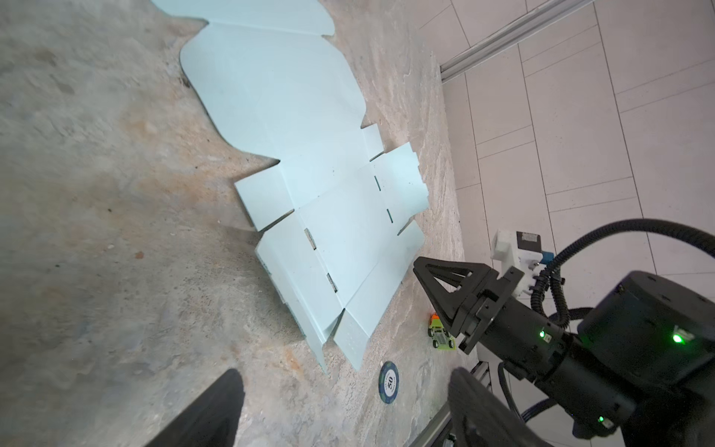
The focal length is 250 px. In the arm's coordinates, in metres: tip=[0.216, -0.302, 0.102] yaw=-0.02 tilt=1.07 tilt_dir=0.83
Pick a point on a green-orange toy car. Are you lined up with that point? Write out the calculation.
Green-orange toy car: at (443, 340)
Going straight down, the gripper lands at: (218, 354)
Error right in the image ≈ 0.333 m
Error up in the image ≈ -0.021 m (as if seen from straight overhead; perspective puts the point's pixel above the landing spot)
Image right, in the arm's axes = (cos(yaw), sin(yaw)) = (cos(-0.02), sin(-0.02)) = (1.000, -0.020)
Image up, in the arm's axes = (-sin(yaw), cos(yaw)) = (0.020, 1.000)
Move = error right * image right + error up * image up = 0.333 * (1.000, -0.020) + (-0.021) * (0.020, 1.000) = (0.333, -0.028) m
Target = tip + move = (0.216, -0.302) + (0.333, -0.028) = (0.549, -0.330) m
Length of the move = sqrt(0.333^2 + (-0.028)^2) = 0.334 m
Lined up (within 0.02 m)? 0.334 >= 0.02, so no
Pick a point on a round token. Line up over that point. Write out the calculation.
Round token: at (388, 382)
Going straight down, the gripper lands at: (218, 354)
Error right in the image ≈ 0.196 m
Error up in the image ≈ -0.052 m
Image right, in the arm's axes = (cos(yaw), sin(yaw)) = (cos(-0.02), sin(-0.02)) = (1.000, -0.020)
Image up, in the arm's axes = (-sin(yaw), cos(yaw)) = (0.020, 1.000)
Move = error right * image right + error up * image up = 0.196 * (1.000, -0.020) + (-0.052) * (0.020, 1.000) = (0.195, -0.056) m
Target = tip + move = (0.216, -0.302) + (0.195, -0.056) = (0.411, -0.358) m
Length of the move = sqrt(0.195^2 + (-0.056)^2) = 0.203 m
Lined up before moving (within 0.02 m)? 0.203 >= 0.02, so no
